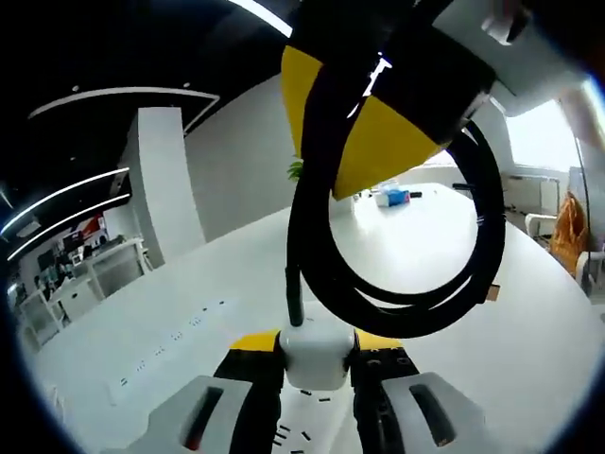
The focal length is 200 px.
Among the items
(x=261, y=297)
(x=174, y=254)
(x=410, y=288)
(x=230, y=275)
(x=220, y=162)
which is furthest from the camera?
(x=220, y=162)

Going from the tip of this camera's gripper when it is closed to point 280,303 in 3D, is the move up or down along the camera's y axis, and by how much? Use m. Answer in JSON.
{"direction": "down", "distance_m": 0.044}

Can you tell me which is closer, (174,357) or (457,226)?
(174,357)

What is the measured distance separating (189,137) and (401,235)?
368.8 cm

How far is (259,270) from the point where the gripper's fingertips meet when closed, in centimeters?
29.7

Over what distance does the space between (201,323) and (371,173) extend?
0.949 ft

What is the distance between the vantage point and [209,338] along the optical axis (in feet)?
0.678

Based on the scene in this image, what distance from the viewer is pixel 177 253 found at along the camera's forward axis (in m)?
2.009

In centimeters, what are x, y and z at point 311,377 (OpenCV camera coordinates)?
(0.0, 7.6, 9.0)

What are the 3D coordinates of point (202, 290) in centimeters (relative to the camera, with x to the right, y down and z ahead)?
(-21.4, 10.5, 34.2)

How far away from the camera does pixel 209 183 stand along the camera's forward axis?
282.8cm

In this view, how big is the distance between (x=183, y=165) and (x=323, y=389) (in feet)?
9.131

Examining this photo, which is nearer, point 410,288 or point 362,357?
point 362,357

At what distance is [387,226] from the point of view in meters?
0.526

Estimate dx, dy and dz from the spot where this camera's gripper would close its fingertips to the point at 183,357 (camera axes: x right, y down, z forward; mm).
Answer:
(-150, 93, 46)

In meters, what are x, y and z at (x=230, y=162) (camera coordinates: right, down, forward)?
(-1.179, -1.088, 2.580)

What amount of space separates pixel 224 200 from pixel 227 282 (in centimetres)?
280.6

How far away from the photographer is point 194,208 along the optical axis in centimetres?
226.1

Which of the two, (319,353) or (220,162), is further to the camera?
(220,162)

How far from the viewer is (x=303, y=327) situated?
90mm

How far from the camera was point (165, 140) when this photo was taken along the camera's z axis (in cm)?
178.7

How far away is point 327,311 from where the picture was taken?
100 millimetres

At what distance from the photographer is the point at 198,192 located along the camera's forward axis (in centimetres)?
296.1

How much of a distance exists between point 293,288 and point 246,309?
21.8 cm

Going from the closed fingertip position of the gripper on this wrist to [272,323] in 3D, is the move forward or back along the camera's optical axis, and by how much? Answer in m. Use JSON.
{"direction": "forward", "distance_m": 0.105}

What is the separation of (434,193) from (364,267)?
0.809 metres

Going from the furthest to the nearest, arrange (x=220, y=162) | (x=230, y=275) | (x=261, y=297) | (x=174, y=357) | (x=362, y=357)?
(x=220, y=162) → (x=230, y=275) → (x=261, y=297) → (x=174, y=357) → (x=362, y=357)
